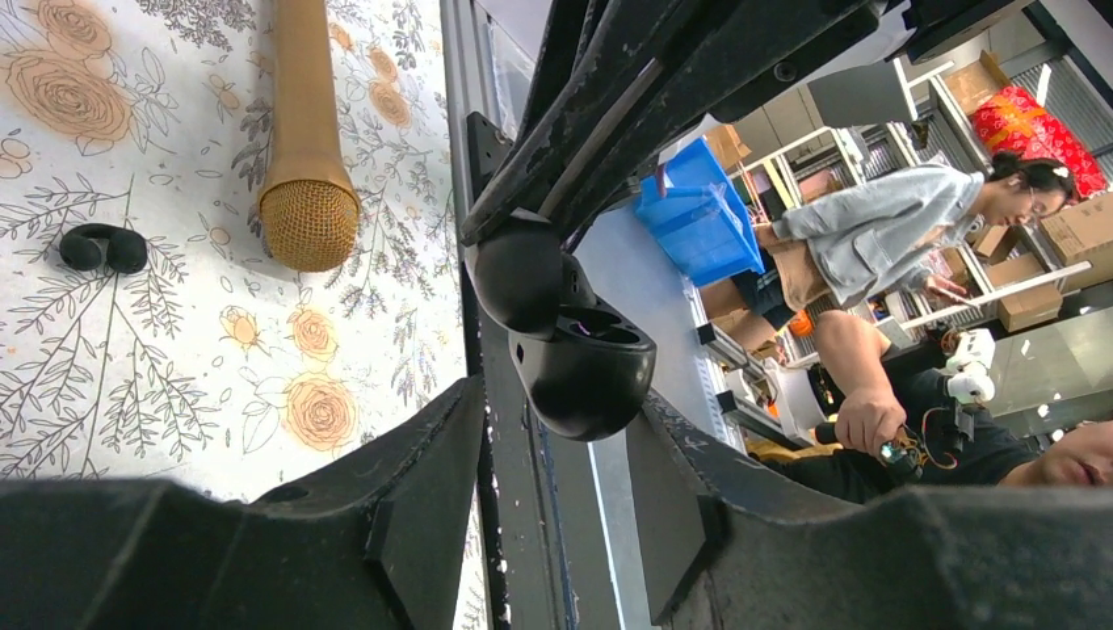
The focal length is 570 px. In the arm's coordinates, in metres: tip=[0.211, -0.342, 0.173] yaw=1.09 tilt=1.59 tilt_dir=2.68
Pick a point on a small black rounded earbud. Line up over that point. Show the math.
Small black rounded earbud: pixel (79, 250)
Where the gripper would land: (235, 532)
Gap right in the picture ≈ -0.098 m
Gap up in the picture ≈ 0.074 m
Picture right, in the arm's axes = (cos(yaw), sin(yaw)) = (cos(1.09), sin(1.09)) = (0.462, 0.887)
Picture up, in the arm's axes = (-sin(yaw), cos(yaw)) = (-0.887, 0.462)
Move = gap right × picture right + gap up × picture up = -0.098 × (0.462, 0.887) + 0.074 × (-0.887, 0.462) = (-0.111, -0.053) m
Target = tip + move = (0.211, -0.342) + (-0.111, -0.053) = (0.100, -0.395) m
Distance to move = √((-0.111)² + (-0.053)²) = 0.123 m
Already lined up (within 0.02 m)? 0.123 ≥ 0.02, so no
